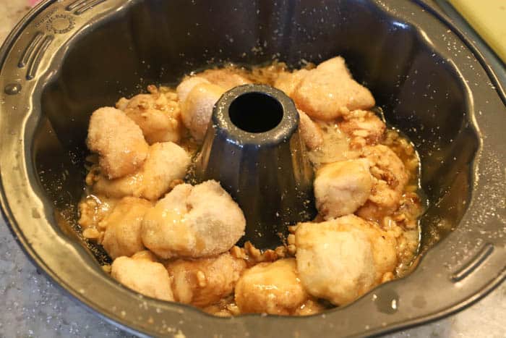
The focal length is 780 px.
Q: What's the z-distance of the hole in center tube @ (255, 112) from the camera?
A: 40.7 cm
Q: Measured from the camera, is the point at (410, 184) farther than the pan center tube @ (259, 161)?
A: yes
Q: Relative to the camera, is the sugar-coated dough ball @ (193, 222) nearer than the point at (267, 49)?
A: yes
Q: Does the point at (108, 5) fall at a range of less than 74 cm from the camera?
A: yes
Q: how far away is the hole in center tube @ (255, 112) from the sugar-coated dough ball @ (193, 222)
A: 7.2 cm
